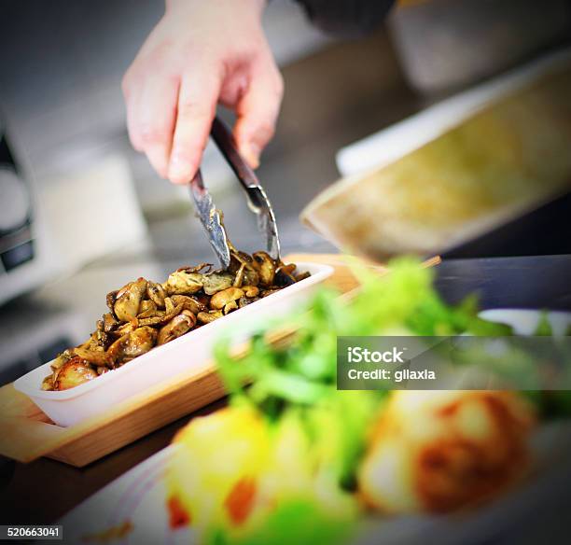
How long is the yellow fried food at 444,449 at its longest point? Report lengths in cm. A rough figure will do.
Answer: My estimate is 9 cm.
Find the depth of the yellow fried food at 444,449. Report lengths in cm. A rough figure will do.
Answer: 47 cm from the camera.
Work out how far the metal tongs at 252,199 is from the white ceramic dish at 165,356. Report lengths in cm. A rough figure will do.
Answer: approx 16 cm
